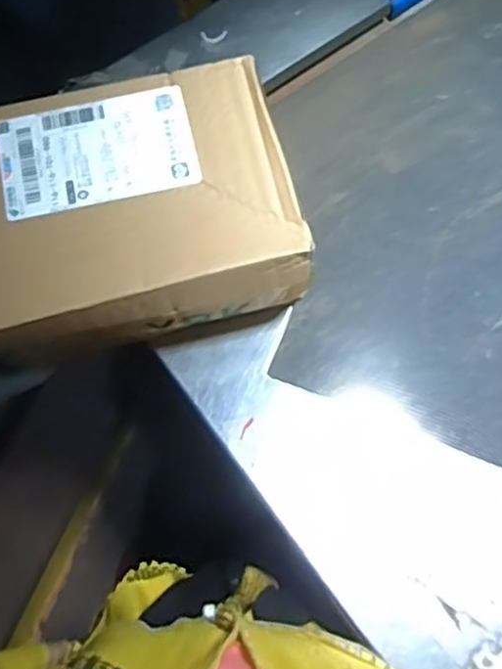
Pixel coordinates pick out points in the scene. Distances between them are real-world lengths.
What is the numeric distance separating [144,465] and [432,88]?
0.95 metres

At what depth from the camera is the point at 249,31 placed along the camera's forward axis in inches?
24.32

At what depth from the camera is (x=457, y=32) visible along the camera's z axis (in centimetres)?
64.7

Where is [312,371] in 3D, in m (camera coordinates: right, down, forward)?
(0.052, 0.029, 0.563)

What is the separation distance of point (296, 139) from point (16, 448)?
37.95 inches

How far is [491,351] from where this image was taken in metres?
0.56

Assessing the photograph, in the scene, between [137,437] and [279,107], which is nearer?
[279,107]

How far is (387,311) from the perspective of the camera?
571mm

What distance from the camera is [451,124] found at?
2.036 ft

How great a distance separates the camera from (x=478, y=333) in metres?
0.56

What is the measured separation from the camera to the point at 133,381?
51.93 inches

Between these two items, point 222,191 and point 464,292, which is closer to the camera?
point 222,191

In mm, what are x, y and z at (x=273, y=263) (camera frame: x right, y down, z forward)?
(15, -46, 431)

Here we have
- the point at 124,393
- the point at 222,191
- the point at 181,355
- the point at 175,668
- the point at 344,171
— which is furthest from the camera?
the point at 124,393

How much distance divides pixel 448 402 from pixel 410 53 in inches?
13.83

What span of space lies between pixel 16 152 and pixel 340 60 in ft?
1.13

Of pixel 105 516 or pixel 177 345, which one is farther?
pixel 105 516

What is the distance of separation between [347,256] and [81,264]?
0.25m

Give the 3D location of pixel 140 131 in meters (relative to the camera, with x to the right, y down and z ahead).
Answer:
(-0.077, -0.141, 0.455)

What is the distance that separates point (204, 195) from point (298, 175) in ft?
0.62

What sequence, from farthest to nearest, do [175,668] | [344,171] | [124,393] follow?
[124,393] > [344,171] > [175,668]

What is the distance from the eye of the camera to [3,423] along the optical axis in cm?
122.3

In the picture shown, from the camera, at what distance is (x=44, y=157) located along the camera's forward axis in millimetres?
450
